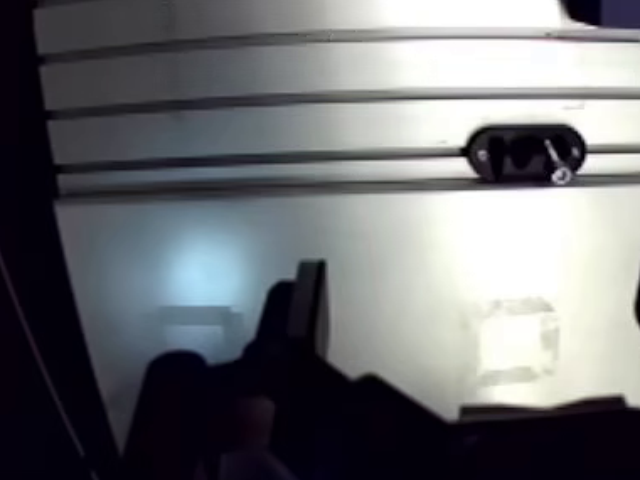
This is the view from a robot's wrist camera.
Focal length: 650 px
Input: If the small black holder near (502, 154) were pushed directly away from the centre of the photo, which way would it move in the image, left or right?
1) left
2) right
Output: 2)
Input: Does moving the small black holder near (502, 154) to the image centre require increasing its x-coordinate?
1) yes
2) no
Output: 2)
